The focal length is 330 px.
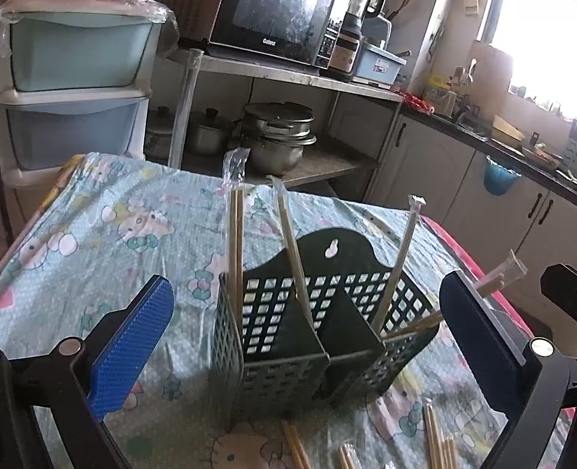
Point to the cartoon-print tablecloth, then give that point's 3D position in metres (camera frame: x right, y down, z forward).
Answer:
[91,256], at (-0.241, 0.034, 0.348)

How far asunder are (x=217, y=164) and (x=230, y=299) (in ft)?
2.73

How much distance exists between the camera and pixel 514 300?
133.0cm

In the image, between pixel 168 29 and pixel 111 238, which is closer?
pixel 111 238

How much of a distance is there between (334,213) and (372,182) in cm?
108.3

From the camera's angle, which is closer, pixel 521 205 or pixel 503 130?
pixel 521 205

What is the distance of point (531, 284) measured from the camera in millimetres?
1250

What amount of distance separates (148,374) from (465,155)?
1492mm

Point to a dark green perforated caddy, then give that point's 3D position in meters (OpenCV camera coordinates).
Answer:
(271, 362), at (-0.011, 0.082, 0.197)

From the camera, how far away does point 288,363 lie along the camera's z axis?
201 millimetres

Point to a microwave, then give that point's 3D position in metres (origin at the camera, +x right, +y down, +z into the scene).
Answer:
[276, 8], at (-0.034, -0.544, 0.653)

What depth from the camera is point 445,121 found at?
1.35 meters

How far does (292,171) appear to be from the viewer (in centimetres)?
113.8

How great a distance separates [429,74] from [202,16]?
167.5 cm

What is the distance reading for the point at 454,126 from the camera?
1.32m

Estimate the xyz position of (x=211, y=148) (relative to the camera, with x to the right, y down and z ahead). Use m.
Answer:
(-0.255, -0.274, 1.018)

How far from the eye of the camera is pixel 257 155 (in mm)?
989

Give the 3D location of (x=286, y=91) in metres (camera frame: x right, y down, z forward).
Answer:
(-0.014, -0.632, 1.350)

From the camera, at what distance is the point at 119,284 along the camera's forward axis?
13.13 inches

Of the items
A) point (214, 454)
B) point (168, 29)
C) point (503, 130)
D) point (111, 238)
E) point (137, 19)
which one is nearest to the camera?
point (214, 454)
